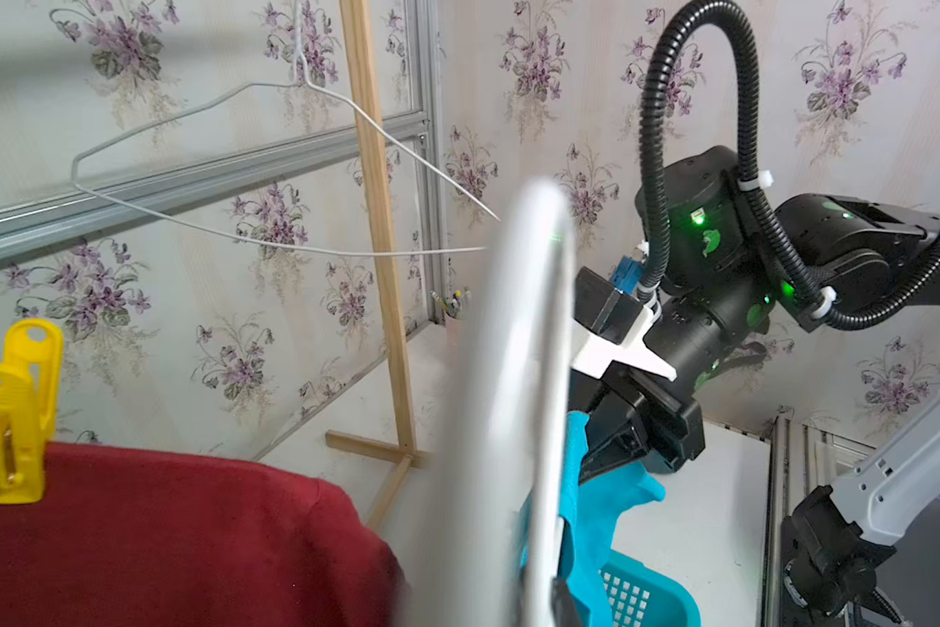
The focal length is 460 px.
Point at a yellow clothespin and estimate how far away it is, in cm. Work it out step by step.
Location: (11, 398)
Opposite edges: (0, 503), (19, 321)
Apparent size = sqrt((19 - 0)^2 + (503 - 321)^2) = 183 px
Actual size: about 5.6 cm
Distance = focal length * actual size / apparent size = 460 * 5.6 / 183 = 14.1 cm
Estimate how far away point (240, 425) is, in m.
0.693
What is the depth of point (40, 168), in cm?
43.0
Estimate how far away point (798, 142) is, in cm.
65.1
